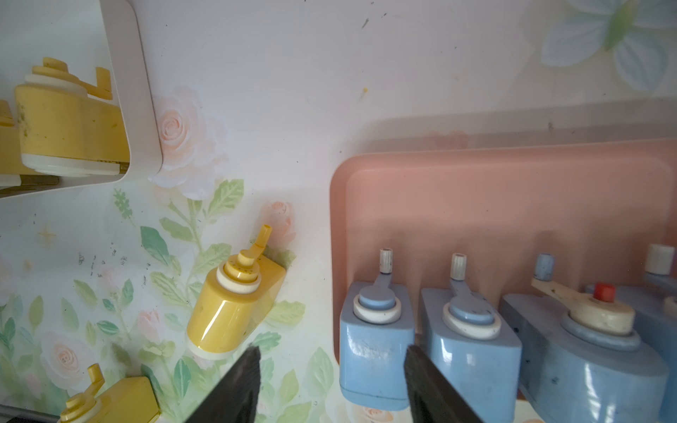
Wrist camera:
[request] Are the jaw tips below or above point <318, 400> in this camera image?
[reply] above
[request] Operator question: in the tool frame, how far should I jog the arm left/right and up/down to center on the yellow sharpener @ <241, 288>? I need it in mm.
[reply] left by 72, then down by 39
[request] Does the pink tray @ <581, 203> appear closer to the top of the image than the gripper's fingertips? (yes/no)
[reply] yes
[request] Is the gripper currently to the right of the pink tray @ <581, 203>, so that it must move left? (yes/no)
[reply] no
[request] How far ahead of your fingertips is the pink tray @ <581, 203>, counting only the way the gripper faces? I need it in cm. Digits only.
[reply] 11.7
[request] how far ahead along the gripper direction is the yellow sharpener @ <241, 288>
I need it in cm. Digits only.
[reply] 8.0
